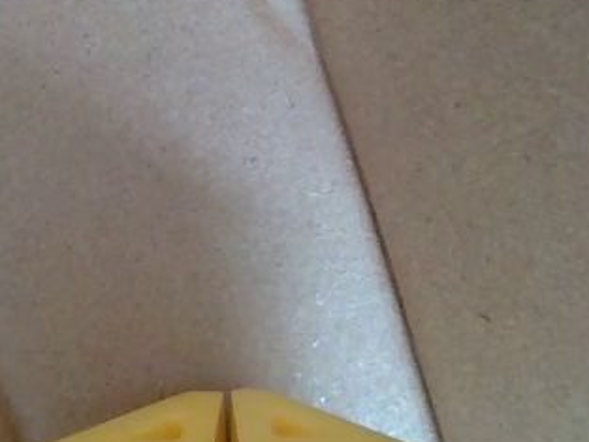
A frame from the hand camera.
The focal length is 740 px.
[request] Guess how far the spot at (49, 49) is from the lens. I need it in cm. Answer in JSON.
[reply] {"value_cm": 8.2}
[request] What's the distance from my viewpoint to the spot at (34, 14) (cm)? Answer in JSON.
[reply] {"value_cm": 8.1}
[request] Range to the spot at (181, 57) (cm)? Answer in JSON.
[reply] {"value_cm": 8.7}
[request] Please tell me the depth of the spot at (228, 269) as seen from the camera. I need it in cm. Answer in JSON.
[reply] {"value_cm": 9.3}
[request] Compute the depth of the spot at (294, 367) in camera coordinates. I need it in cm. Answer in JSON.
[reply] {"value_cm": 9.8}
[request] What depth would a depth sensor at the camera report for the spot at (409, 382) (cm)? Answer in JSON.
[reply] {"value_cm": 10.5}
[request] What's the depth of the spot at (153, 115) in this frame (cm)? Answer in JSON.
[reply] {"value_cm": 8.6}
